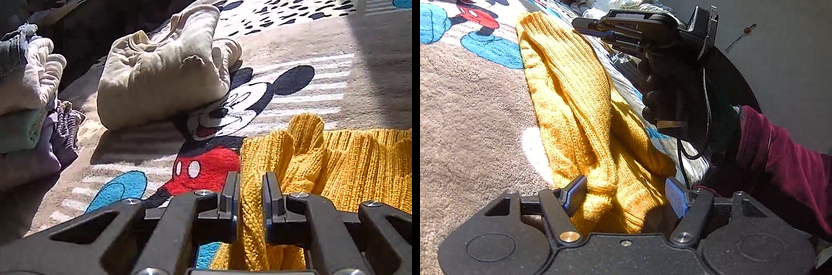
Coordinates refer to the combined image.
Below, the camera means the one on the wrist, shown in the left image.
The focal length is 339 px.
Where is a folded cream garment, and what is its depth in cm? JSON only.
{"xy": [165, 74], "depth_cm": 42.8}
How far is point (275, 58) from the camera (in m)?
0.497
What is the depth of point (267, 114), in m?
0.374
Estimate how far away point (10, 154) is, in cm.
39.3
